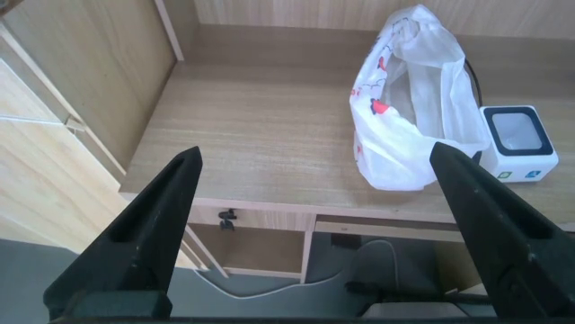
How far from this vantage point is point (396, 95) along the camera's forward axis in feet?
1.77

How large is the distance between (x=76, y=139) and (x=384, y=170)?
41.5 centimetres

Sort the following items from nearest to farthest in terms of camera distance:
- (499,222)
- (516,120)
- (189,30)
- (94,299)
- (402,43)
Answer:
1. (94,299)
2. (499,222)
3. (516,120)
4. (402,43)
5. (189,30)

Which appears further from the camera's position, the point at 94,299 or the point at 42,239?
the point at 42,239

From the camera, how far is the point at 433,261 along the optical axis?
1.02m

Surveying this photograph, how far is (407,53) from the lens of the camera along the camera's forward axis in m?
0.54

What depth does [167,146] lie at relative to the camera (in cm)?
47.5

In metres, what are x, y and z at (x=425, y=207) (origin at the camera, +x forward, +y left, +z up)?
(0.423, -0.200, -0.059)

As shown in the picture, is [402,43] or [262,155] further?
[402,43]

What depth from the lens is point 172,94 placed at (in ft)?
1.77

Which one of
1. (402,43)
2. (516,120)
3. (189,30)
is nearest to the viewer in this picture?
(516,120)

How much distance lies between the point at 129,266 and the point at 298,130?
0.44 metres

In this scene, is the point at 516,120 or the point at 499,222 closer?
the point at 499,222

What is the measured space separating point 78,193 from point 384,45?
596 millimetres

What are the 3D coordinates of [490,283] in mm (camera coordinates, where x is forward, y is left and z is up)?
(88, -62, -35)

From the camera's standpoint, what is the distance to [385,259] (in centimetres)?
102.6

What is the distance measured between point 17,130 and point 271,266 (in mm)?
713

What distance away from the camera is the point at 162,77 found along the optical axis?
0.56m

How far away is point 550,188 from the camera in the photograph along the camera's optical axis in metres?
0.45

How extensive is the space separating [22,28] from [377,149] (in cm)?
41.4

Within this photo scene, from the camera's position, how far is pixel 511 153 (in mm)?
412

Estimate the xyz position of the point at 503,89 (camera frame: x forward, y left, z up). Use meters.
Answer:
(0.566, -0.421, 0.149)

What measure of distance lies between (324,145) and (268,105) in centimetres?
13.0
